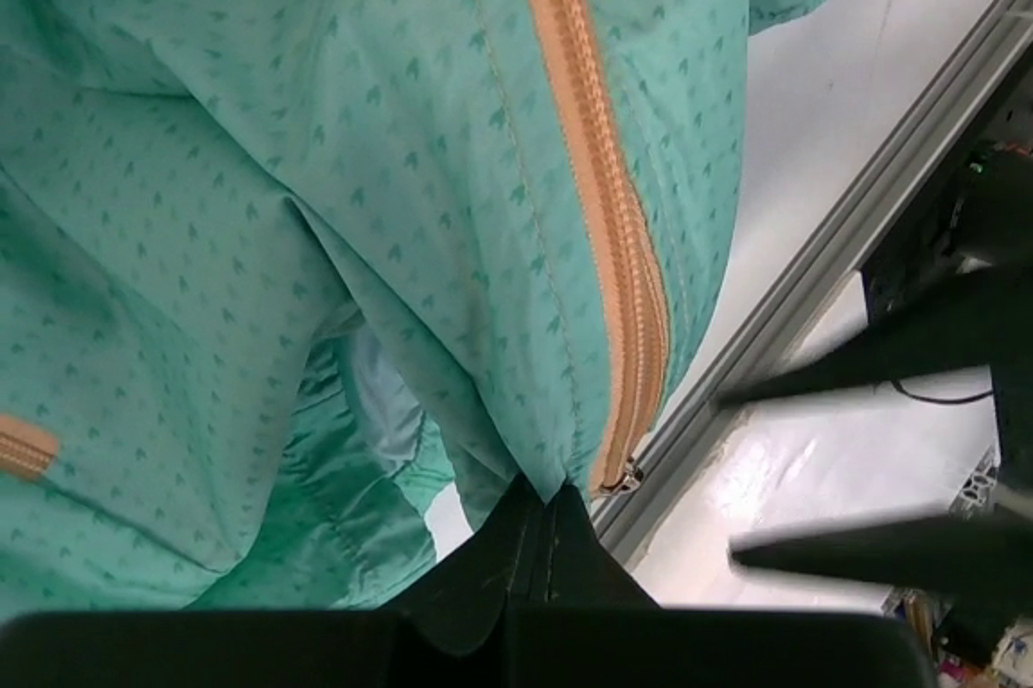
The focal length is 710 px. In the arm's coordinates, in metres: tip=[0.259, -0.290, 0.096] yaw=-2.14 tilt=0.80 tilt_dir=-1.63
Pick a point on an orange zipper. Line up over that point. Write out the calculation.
Orange zipper: at (29, 449)
Going straight down, the gripper lands at: (369, 370)
Error right in the picture ~ -0.079 m
Error up in the picture ~ 0.012 m, ignoring height (the point only appears below the landing spot because of the viewpoint)
Picture right, in the arm's axes = (cos(yaw), sin(yaw)) = (cos(-2.14), sin(-2.14)) = (-0.539, -0.842)
Picture up, in the arm's axes = (-sin(yaw), cos(yaw)) = (0.842, -0.539)
Move = error right * picture right + error up * picture up = -0.079 * (-0.539, -0.842) + 0.012 * (0.842, -0.539) = (0.053, 0.060) m
Target = tip + move = (0.259, -0.290) + (0.053, 0.060) = (0.312, -0.230) m
Distance to move = sqrt(0.053**2 + 0.060**2) = 0.080 m
Lined up before moving (within 0.02 m)? 0.080 >= 0.02, so no
